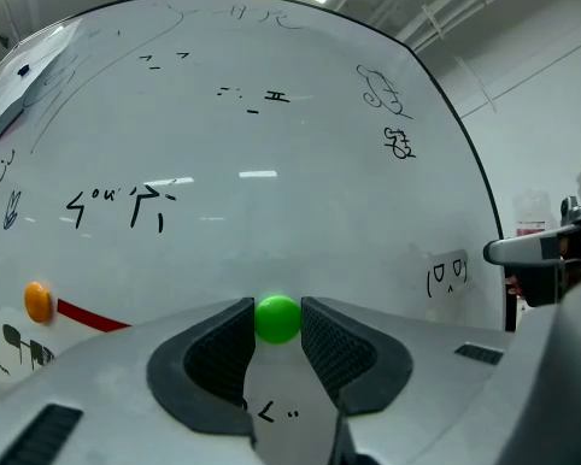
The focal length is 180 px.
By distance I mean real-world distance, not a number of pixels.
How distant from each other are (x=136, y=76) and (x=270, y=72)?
142 millimetres

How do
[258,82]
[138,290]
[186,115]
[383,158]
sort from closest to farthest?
[138,290]
[186,115]
[258,82]
[383,158]

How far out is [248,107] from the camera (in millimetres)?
133

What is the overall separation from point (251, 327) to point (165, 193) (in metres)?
0.104

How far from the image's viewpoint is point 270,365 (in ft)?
0.347

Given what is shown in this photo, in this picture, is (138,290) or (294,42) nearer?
(138,290)

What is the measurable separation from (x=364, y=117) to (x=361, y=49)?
0.671 ft

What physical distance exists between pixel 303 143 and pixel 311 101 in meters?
0.059

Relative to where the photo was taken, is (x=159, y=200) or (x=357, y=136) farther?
(x=357, y=136)

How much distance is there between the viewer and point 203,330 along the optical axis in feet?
0.232

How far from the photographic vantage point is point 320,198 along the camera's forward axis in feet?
0.448

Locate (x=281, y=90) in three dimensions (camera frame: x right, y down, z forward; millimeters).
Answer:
(-7, -139, 147)

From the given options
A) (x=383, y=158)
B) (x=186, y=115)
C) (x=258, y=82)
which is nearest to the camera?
(x=186, y=115)

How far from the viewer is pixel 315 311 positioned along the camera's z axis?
0.103 m

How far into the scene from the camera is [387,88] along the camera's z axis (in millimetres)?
208

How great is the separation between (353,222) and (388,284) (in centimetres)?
6.0

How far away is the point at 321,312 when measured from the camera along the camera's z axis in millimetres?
98

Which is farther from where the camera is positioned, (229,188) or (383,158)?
(383,158)

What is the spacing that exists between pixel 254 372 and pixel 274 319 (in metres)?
0.037

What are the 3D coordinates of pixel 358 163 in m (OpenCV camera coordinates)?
(0.064, -0.062, 0.155)

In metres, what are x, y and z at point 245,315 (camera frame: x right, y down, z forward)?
(-0.025, 0.049, 0.101)

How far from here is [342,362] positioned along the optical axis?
0.257ft

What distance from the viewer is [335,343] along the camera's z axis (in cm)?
8.5
